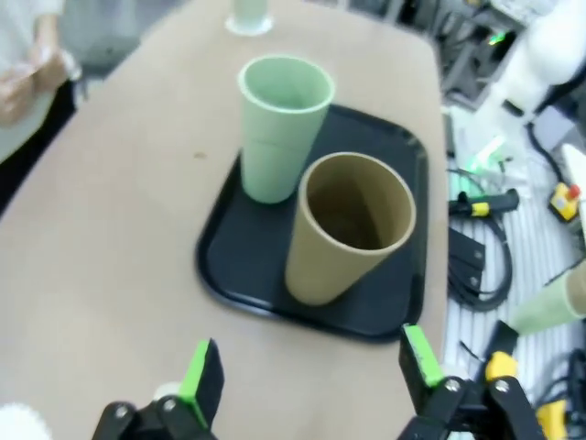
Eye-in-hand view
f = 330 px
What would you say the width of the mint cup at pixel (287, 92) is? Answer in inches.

About 2.9 inches across.

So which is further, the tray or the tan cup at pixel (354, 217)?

The tray is deeper.

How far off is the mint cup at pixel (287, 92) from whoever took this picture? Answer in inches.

13.0 inches or so.

